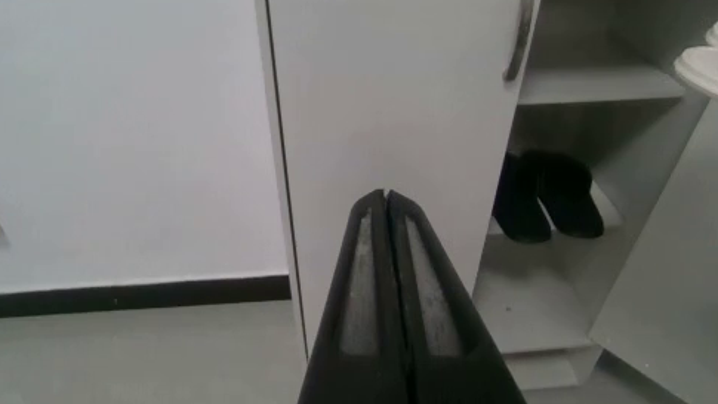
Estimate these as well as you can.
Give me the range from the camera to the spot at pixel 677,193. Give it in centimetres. 55.9 centimetres, roughly.
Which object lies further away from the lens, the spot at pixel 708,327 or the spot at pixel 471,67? It's the spot at pixel 708,327.
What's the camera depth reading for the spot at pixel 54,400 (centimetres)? Roughly 78.6 centimetres from the viewpoint.
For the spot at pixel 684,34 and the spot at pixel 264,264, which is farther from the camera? The spot at pixel 264,264, by depth.
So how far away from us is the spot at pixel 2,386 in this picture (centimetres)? 80.3 centimetres from the camera.
